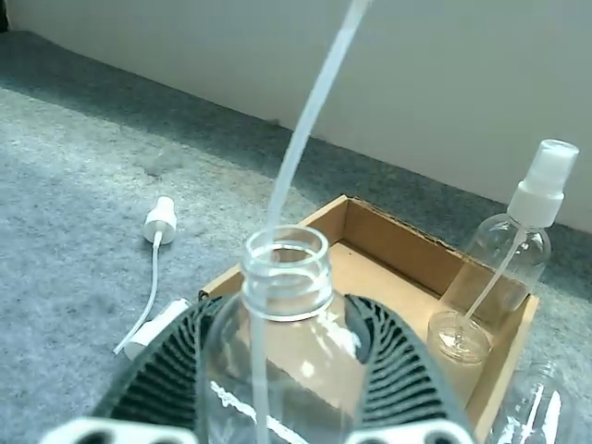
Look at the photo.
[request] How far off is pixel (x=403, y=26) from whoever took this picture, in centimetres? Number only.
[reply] 40.1
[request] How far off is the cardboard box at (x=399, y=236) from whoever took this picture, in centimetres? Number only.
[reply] 31.5
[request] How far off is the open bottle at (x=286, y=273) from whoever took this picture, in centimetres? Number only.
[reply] 9.7
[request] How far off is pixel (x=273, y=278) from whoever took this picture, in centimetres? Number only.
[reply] 9.7
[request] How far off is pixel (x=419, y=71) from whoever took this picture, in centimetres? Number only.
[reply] 41.5
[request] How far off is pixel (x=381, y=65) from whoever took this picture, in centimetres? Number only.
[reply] 42.8
